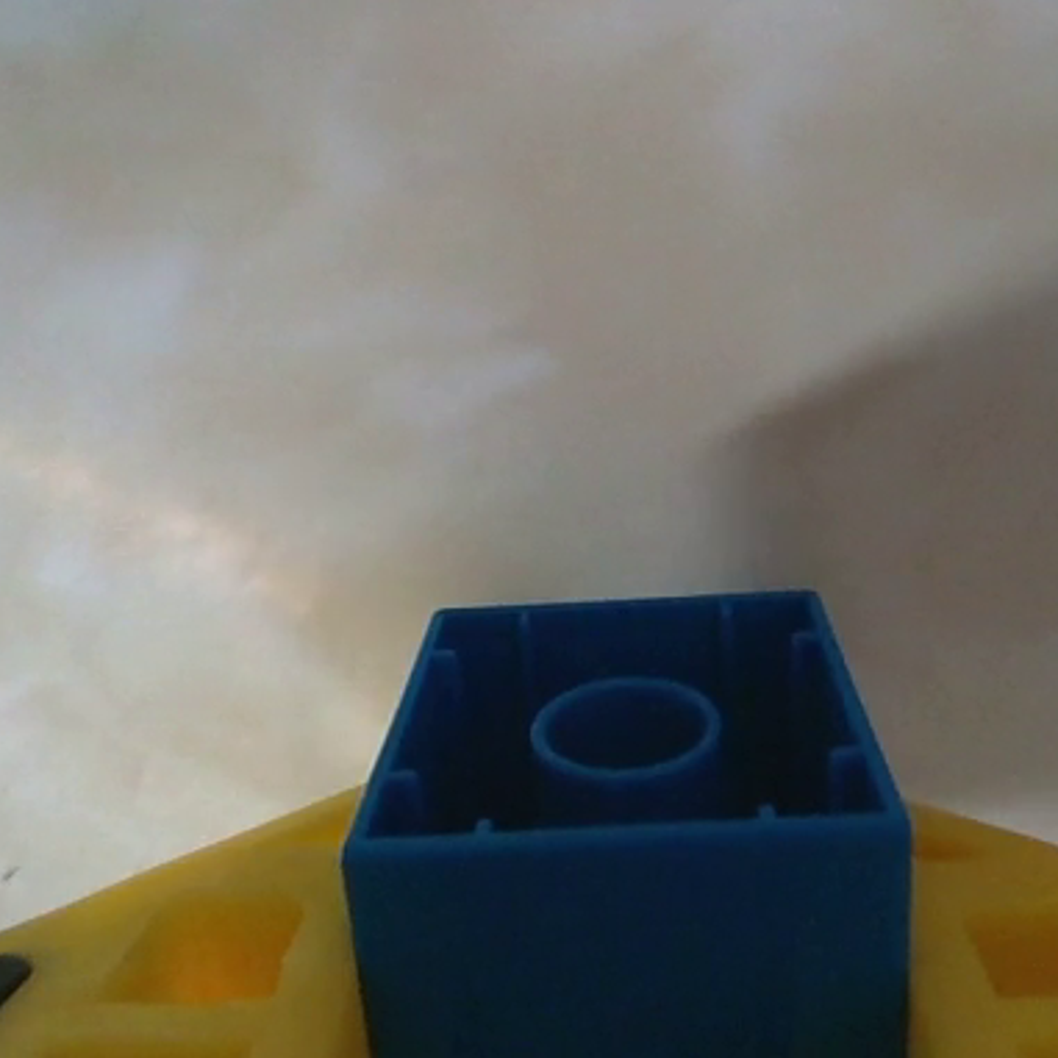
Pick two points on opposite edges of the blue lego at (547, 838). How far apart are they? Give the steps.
Physical size ~ 3.3 cm
Edges: (348, 838), (909, 838)
Size in pixels = 909 - 348 = 561 px
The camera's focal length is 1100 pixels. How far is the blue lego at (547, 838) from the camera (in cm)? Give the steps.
Depth = focal length * physical size / size in pixels = 1100 * 3.3 / 561 = 6.5 cm
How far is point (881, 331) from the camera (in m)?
0.093
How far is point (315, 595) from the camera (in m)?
0.099
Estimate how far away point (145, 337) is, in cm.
9.3
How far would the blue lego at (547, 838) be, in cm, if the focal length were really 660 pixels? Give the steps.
Depth = focal length * physical size / size in pixels = 660 * 3.3 / 561 = 3.9 cm
